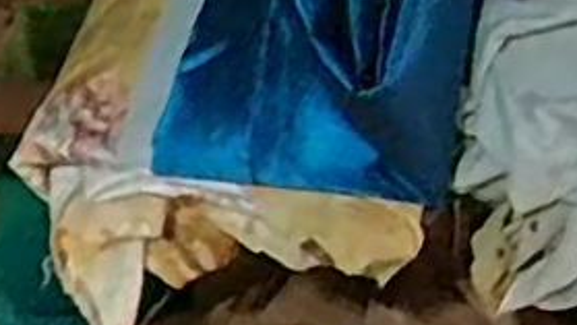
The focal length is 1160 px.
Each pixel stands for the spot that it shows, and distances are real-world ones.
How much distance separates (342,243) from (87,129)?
167 mm

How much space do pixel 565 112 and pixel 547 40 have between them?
0.05 metres

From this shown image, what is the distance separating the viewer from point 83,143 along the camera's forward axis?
0.70 meters

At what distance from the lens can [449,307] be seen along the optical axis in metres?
0.90

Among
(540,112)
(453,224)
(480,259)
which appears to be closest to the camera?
(540,112)

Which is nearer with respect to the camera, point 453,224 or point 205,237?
point 205,237

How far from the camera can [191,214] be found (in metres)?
0.72

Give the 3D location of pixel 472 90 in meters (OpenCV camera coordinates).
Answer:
(0.107, -0.042, 0.671)

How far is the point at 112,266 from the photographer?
2.384ft

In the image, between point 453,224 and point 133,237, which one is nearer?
point 133,237

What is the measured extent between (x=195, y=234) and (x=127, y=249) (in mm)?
43

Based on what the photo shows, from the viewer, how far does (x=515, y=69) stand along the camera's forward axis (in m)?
0.65

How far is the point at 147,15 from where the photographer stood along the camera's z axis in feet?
2.44

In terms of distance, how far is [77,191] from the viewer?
0.72 m

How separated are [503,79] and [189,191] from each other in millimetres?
197

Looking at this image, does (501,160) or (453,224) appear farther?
(453,224)

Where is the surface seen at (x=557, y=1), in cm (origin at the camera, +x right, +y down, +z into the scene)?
(15.3, -9.2, 65.0)

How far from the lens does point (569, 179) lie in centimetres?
64.2

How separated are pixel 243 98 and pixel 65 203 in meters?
0.13

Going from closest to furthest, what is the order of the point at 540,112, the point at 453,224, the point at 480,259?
1. the point at 540,112
2. the point at 480,259
3. the point at 453,224

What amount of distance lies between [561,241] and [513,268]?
0.04 meters

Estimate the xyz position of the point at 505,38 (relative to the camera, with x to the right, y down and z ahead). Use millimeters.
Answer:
(125, -71, 657)

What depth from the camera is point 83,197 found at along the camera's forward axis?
2.351 feet
